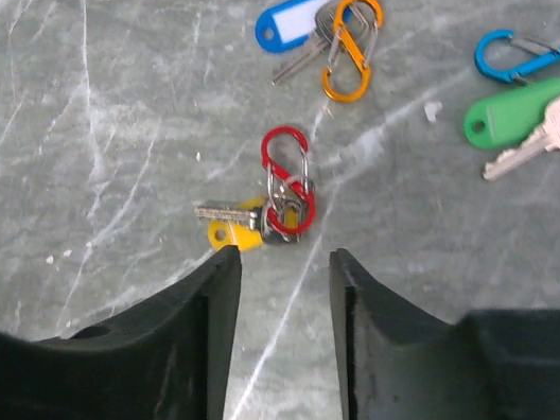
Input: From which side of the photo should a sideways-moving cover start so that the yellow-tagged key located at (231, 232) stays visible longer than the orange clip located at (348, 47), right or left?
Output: right
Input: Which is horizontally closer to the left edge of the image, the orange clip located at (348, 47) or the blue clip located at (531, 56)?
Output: the orange clip
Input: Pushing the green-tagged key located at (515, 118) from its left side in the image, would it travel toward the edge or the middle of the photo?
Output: the edge
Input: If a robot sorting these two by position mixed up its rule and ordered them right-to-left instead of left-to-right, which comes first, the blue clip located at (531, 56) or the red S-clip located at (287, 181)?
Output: the blue clip
